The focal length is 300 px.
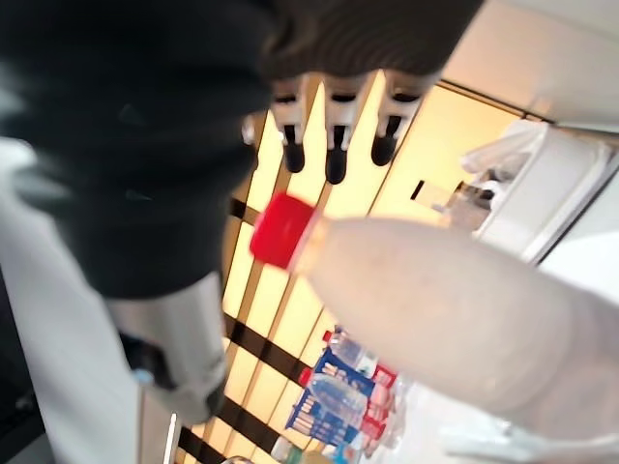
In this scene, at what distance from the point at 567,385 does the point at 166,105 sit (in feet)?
0.49

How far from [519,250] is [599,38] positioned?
1.067 ft

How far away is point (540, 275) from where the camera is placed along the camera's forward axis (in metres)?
0.11

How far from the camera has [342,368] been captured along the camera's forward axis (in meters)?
0.82

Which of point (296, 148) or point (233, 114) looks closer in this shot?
point (233, 114)

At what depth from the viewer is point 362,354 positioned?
78.6cm

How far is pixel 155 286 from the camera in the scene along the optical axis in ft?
0.22

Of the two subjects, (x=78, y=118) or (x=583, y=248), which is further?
(x=583, y=248)

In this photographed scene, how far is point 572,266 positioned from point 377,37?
45.8 cm

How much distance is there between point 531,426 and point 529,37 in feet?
1.02

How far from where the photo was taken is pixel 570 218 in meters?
0.41

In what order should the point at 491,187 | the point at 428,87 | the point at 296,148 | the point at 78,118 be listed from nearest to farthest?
the point at 78,118 < the point at 428,87 < the point at 296,148 < the point at 491,187

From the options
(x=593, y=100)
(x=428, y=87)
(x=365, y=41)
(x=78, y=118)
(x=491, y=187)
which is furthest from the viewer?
(x=491, y=187)

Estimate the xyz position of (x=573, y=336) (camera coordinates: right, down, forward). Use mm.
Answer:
(96, 31, 105)

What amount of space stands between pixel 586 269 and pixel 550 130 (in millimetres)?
187

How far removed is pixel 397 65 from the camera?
79 millimetres

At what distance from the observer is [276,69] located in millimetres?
68

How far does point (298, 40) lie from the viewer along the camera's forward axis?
60 mm

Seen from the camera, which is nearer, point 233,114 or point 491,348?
point 233,114

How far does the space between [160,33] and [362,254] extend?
0.309 ft

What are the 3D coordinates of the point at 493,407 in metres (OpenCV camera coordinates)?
(0.075, 0.060, 0.116)

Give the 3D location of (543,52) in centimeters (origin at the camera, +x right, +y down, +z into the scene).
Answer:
(23.3, -18.3, 28.5)

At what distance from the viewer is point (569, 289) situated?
4.35 inches
